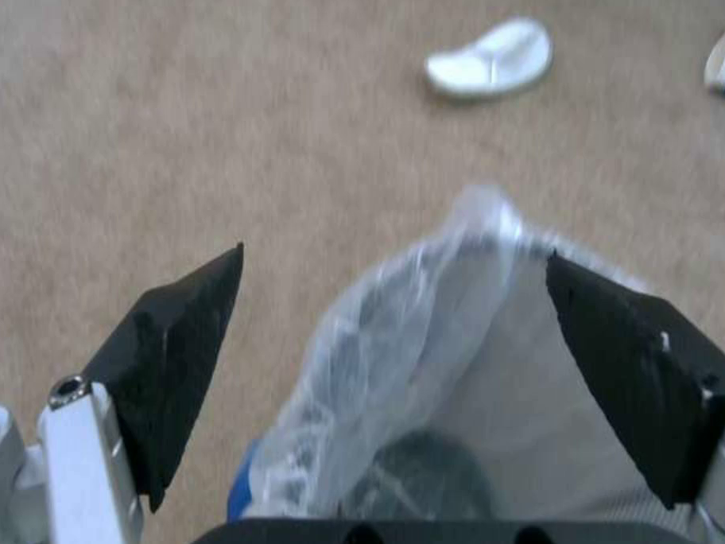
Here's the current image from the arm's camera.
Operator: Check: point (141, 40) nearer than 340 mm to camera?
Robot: no
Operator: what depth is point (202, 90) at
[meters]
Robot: 0.552
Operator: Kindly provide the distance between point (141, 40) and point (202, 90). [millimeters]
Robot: 125
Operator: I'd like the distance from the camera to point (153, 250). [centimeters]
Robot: 45.2
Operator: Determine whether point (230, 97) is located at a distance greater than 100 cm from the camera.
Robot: no
